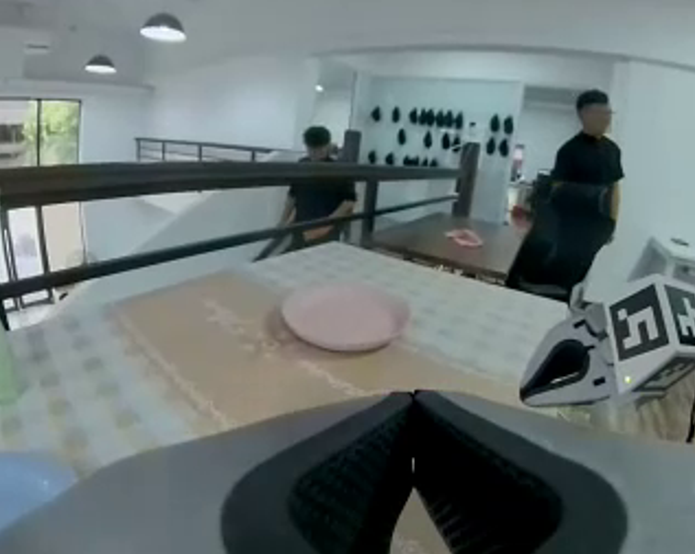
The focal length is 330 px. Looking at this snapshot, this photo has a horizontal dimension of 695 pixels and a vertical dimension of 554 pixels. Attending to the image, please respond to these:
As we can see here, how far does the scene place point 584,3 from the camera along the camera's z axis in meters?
1.701

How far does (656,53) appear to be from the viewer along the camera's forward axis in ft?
4.982

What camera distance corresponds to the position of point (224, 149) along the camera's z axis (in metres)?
4.425

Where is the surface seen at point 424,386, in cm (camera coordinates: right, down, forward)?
(11.4, 17.2, 50.1)

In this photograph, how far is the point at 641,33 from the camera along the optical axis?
153.2 centimetres

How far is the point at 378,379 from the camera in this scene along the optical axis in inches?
20.38

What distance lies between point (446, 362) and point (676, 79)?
119.92 inches

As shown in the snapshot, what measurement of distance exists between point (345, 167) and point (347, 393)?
101.4 cm

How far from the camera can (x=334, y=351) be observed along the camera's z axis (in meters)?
0.583

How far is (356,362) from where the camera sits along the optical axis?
1.823 ft

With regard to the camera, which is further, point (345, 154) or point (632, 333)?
point (345, 154)

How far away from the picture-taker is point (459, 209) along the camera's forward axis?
2.693 meters

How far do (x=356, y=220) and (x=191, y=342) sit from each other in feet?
3.526

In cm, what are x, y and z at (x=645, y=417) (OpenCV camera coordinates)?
(146.9, 79.3, 125.0)

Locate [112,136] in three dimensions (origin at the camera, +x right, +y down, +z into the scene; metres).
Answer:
(-4.127, -2.232, 4.996)

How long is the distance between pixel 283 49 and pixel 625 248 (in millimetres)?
4263

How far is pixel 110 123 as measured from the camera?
191.51 inches

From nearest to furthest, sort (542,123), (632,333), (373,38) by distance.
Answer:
(632,333) → (373,38) → (542,123)

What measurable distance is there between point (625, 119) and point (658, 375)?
2.907 meters

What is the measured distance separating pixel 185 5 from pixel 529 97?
536.5 cm

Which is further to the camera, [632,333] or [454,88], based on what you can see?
[454,88]

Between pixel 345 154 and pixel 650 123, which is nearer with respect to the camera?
pixel 650 123

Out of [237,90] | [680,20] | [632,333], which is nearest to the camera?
[632,333]
